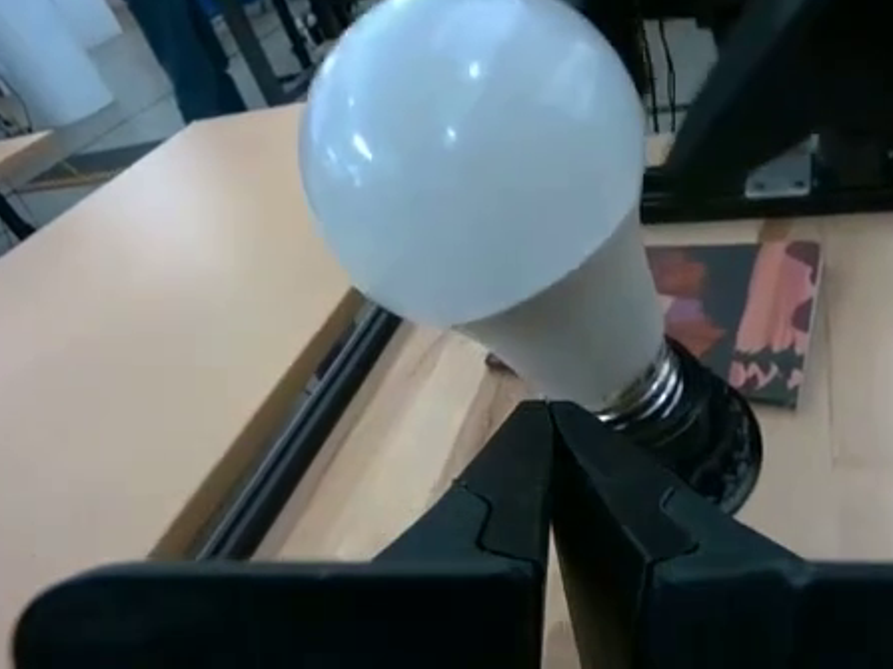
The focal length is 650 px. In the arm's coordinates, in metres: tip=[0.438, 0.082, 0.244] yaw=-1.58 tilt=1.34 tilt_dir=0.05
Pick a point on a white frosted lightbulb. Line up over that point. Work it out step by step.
White frosted lightbulb: at (472, 148)
Where the gripper would land: (548, 427)
Offset right in the image ≈ 0.000 m
Offset up in the image ≈ 0.005 m
Image right, in the arm's axes = (cos(yaw), sin(yaw)) = (cos(-1.58), sin(-1.58)) = (-0.009, -1.000)
Image up, in the arm's axes = (-sin(yaw), cos(yaw)) = (1.000, -0.009)
Move = offset right × image right + offset up × image up = 0.000 × (-0.009, -1.000) + 0.005 × (1.000, -0.009) = (0.005, 0.000) m
Goal = tip + move = (0.438, 0.082) + (0.005, 0.000) = (0.443, 0.082) m
Distance to move = √(0.005² + 0.000²) = 0.005 m
Lined up to begin with (within 0.02 m)? 0.005 < 0.02, so yes
